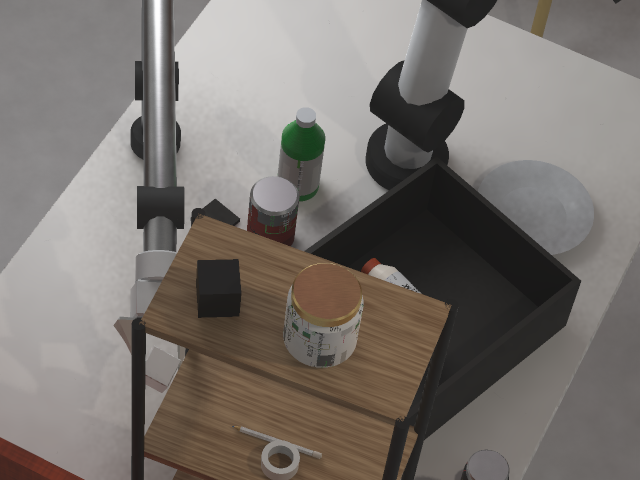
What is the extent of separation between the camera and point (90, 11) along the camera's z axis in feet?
13.40

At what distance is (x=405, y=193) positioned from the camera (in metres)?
2.80

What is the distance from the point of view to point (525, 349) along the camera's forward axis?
8.967ft

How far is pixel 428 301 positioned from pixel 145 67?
751 millimetres

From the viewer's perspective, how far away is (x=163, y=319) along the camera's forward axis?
2.06 meters

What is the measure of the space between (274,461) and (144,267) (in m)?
0.39

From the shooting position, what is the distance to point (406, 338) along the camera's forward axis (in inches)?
81.73

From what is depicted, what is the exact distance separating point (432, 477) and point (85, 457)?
1.614 ft

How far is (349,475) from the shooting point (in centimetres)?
228.8

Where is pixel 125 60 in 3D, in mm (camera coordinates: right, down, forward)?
(-421, -389, 4009)

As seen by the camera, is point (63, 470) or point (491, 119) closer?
point (63, 470)

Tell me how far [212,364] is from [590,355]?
146.1cm

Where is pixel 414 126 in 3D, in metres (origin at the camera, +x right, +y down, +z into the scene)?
(0.143, -0.172, 2.801)

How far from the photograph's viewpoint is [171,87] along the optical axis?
266.1cm

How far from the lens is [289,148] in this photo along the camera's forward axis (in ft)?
9.21

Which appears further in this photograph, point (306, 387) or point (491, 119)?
point (491, 119)

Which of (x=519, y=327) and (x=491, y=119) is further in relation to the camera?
(x=491, y=119)
